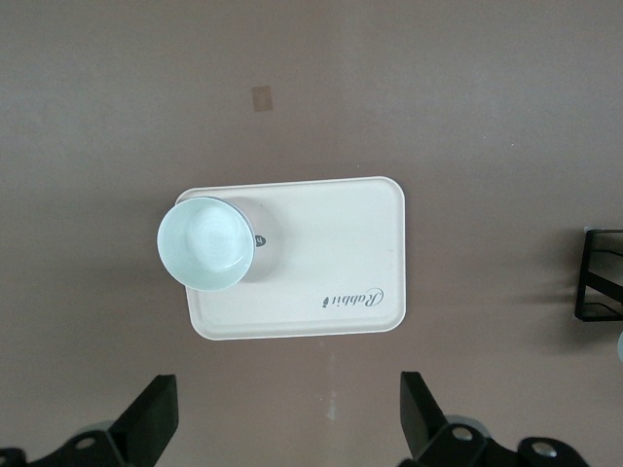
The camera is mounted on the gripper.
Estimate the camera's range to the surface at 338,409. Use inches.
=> Depth: 22.8 inches.
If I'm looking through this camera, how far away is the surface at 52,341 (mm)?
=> The depth is 563 millimetres.
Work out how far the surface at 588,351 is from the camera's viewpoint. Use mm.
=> About 549 millimetres from the camera.
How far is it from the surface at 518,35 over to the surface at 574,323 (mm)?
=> roughly 400 millimetres
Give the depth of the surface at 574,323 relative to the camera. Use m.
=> 0.539 metres.
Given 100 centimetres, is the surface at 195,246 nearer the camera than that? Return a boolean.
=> True
